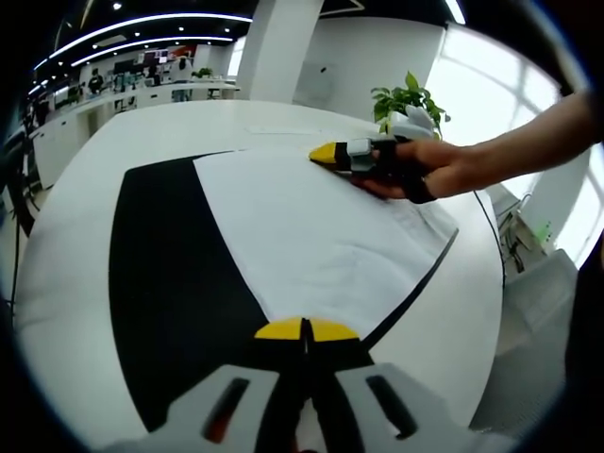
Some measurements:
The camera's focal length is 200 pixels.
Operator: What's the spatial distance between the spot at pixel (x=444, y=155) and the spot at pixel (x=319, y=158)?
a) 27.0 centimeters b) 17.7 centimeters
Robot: b) 17.7 centimeters
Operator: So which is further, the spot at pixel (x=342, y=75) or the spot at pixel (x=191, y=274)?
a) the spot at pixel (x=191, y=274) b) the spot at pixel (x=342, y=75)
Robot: b) the spot at pixel (x=342, y=75)
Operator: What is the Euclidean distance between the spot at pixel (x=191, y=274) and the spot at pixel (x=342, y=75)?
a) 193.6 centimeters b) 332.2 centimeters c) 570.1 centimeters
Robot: b) 332.2 centimeters
